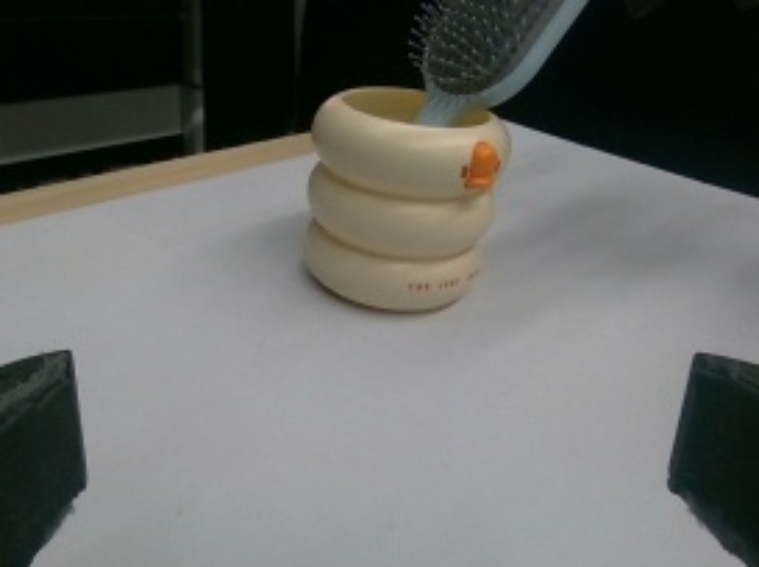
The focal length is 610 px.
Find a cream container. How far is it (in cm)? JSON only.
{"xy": [401, 176], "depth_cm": 28.4}
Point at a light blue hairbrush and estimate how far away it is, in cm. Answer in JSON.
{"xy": [485, 43], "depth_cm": 30.1}
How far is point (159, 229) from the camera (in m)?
0.39
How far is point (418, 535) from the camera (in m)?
0.21
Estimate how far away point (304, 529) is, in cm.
21.2
